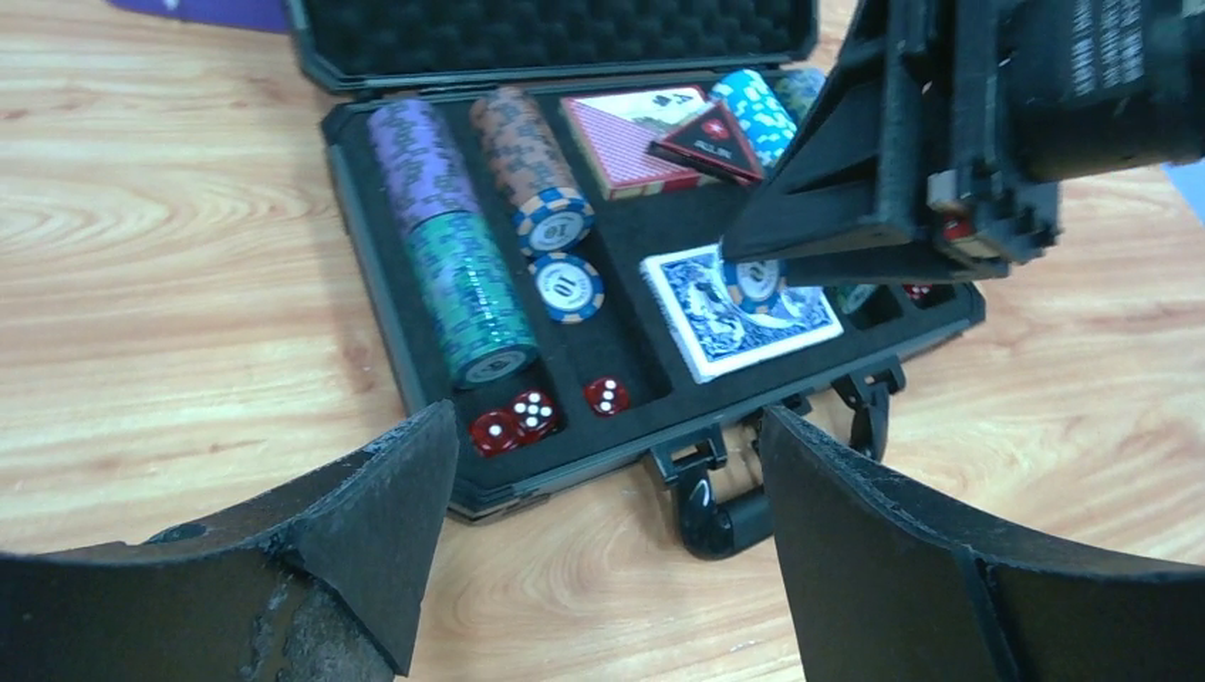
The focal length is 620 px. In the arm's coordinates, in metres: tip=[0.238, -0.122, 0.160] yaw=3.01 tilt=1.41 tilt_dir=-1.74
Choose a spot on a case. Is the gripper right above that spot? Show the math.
Case: at (436, 50)
Spot straight below the gripper: (518, 545)
Error right in the picture ≈ -0.074 m
Error up in the picture ≈ 0.239 m
Picture right, in the arm's axes = (cos(yaw), sin(yaw)) = (cos(3.01), sin(3.01)) = (-0.991, 0.131)
Picture up, in the arm's axes = (-sin(yaw), cos(yaw)) = (-0.131, -0.991)
Move = error right * picture right + error up * picture up = -0.074 * (-0.991, 0.131) + 0.239 * (-0.131, -0.991) = (0.042, -0.247) m
New position = tip + move = (0.238, -0.122) + (0.042, -0.247) = (0.280, -0.369) m
Distance to move = sqrt(0.042^2 + (-0.247)^2) = 0.251 m
Lined up (within 0.02 m)? 0.251 >= 0.02, so no
